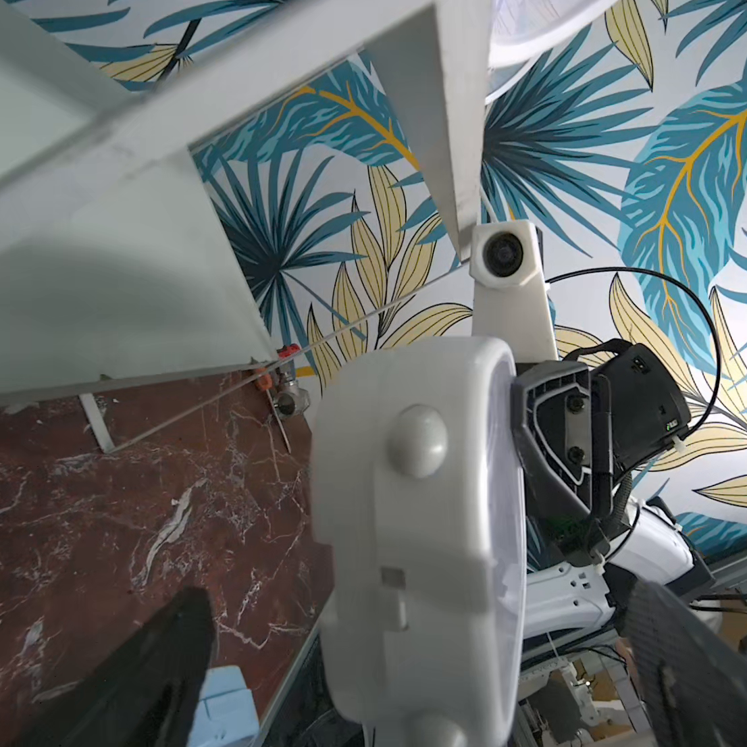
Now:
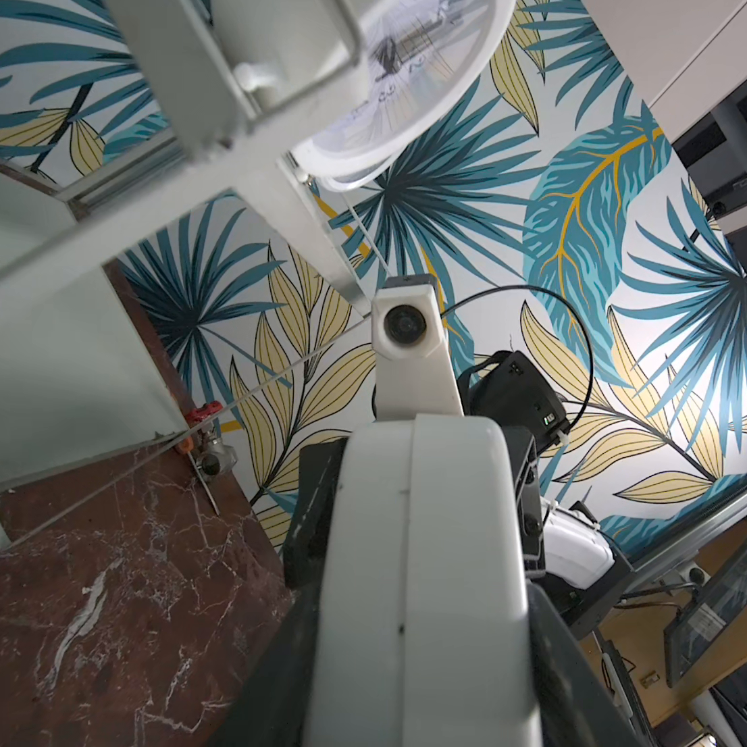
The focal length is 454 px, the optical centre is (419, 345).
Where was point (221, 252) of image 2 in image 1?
[307, 200]
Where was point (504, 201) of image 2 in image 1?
[605, 162]
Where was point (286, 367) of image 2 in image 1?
[360, 318]
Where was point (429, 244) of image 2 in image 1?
[518, 204]
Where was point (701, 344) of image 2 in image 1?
out of view
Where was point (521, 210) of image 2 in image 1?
[623, 173]
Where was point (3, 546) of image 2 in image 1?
[108, 449]
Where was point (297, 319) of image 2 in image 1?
[376, 272]
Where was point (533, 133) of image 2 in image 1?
[646, 87]
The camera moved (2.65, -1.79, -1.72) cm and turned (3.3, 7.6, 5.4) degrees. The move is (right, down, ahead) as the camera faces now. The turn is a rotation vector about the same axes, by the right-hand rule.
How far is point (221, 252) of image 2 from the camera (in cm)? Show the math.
Match in image 1: (307, 200)
Lens distortion: small, but non-square pixels can throw off triangulation
Depth by eye ≈ 80.6 cm
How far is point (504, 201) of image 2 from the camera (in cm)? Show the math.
Match in image 1: (605, 162)
Lens distortion: small, but non-square pixels can throw off triangulation
Depth by eye ≈ 80.9 cm
